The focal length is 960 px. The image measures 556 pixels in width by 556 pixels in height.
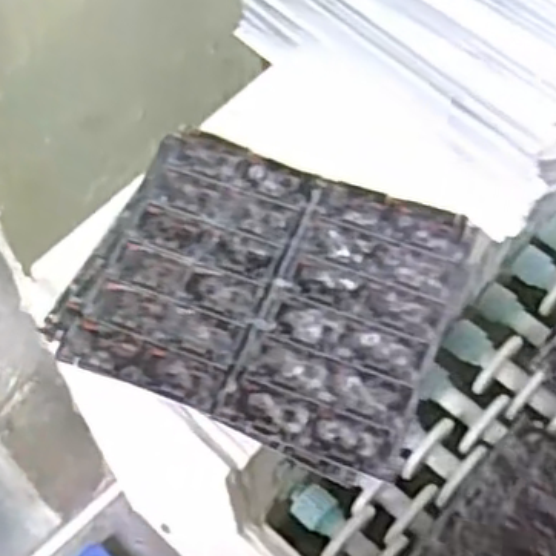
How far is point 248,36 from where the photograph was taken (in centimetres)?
55.7

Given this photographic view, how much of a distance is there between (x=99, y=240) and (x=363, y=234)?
5.35 inches

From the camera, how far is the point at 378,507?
54.3 cm

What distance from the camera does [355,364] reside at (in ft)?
1.494

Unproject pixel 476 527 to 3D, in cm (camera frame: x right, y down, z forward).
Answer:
(10.6, 13.4, 51.1)

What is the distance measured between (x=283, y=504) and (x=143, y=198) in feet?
0.617

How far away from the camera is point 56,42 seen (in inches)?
30.21

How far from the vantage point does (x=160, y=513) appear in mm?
756

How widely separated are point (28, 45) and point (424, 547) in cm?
48.3

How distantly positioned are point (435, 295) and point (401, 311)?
1.9 centimetres

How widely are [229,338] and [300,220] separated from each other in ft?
0.248

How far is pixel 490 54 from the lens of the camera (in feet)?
1.320

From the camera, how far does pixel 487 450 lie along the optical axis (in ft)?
1.760

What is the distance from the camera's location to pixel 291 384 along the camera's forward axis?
1.476 ft

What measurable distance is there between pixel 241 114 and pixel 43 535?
112.4 cm

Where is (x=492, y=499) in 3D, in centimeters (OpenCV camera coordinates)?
(11.6, 12.1, 51.9)

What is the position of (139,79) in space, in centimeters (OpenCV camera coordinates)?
(-12.6, -18.0, 87.2)

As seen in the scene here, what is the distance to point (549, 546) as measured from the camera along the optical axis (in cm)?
50.3
